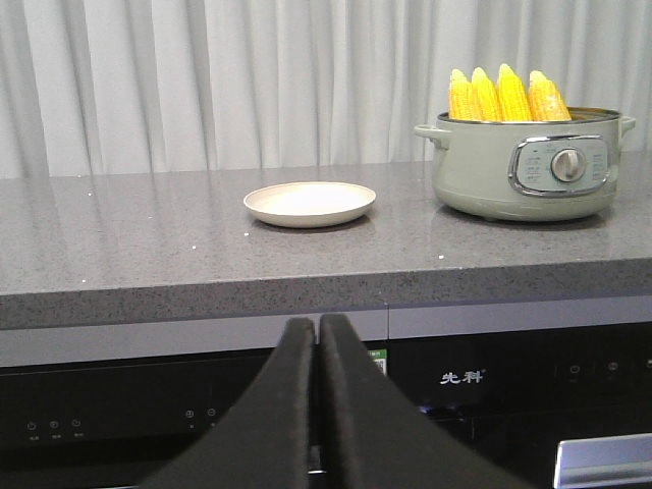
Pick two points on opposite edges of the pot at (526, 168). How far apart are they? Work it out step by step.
Actual size ≈ 12.3 cm
Opposite edges: (525, 122), (528, 220)
Size in pixels = √((528 − 525)² + (220 − 122)²) = 98 px
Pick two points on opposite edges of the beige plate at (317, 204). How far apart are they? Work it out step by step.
Actual size ≈ 18.7 cm
Opposite edges: (245, 204), (371, 204)
Size in pixels = 371 − 245 = 126 px
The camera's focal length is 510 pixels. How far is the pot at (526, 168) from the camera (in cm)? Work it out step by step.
Distance = focal length × actual size ÷ size in pixels = 510 × 12.3 ÷ 98 = 64.0 cm
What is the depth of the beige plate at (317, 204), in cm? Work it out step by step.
Distance = focal length × actual size ÷ size in pixels = 510 × 18.7 ÷ 126 = 75.7 cm
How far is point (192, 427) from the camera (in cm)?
59.4
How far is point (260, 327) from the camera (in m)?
0.563
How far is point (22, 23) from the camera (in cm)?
106.1
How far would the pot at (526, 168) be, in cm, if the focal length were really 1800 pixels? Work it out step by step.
Distance = focal length × actual size ÷ size in pixels = 1800 × 12.3 ÷ 98 = 225.9 cm
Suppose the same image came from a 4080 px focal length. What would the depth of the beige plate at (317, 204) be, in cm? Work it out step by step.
Distance = focal length × actual size ÷ size in pixels = 4080 × 18.7 ÷ 126 = 605.5 cm
